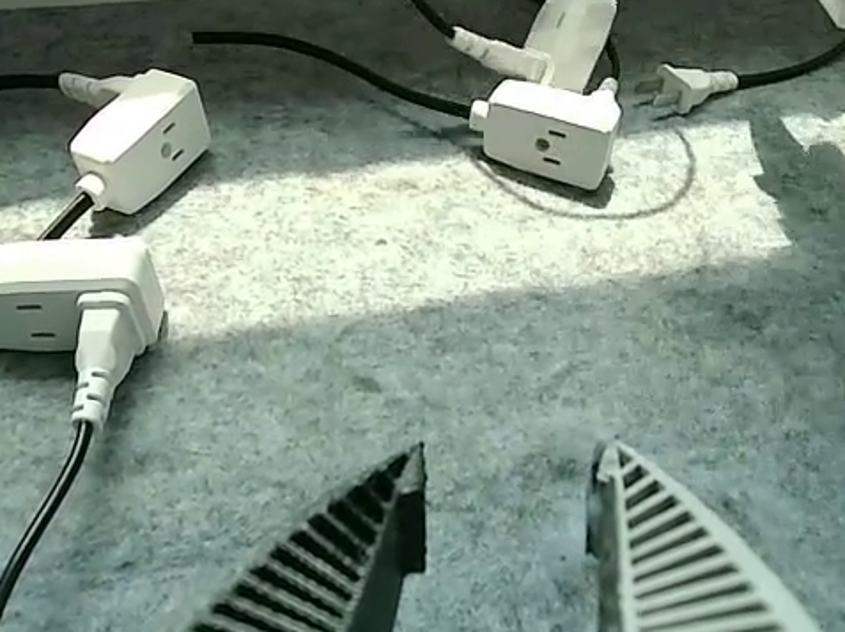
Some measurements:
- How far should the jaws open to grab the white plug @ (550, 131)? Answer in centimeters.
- Edge to edge, the white plug @ (550, 131) spans 3.4 centimetres.
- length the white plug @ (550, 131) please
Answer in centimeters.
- In the real world, the longest dimension of the white plug @ (550, 131) is about 5.1 centimetres.
